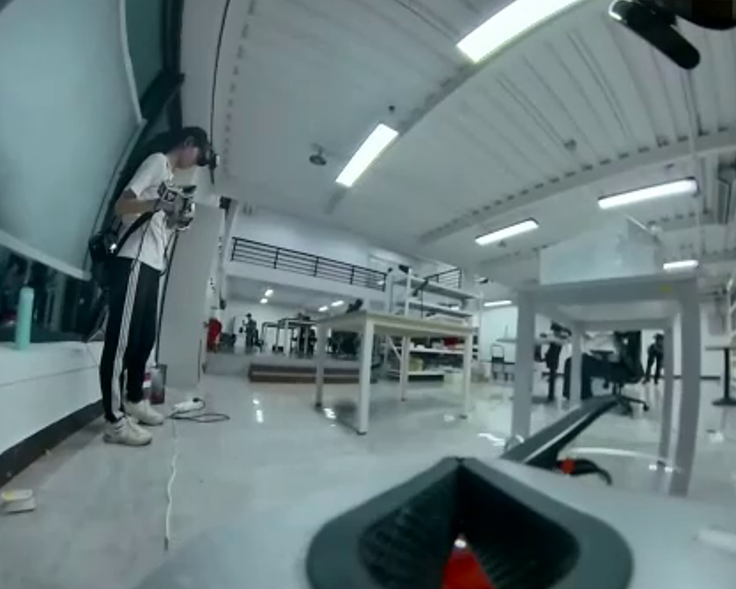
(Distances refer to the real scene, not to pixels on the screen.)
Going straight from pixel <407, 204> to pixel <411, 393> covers 8.9 ft.
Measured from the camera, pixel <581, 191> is 8.8 ft away.
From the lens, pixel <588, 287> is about 1.9 ft away.
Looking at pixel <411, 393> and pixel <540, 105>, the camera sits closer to pixel <540, 105>.
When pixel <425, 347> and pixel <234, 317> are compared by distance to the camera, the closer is pixel <425, 347>.
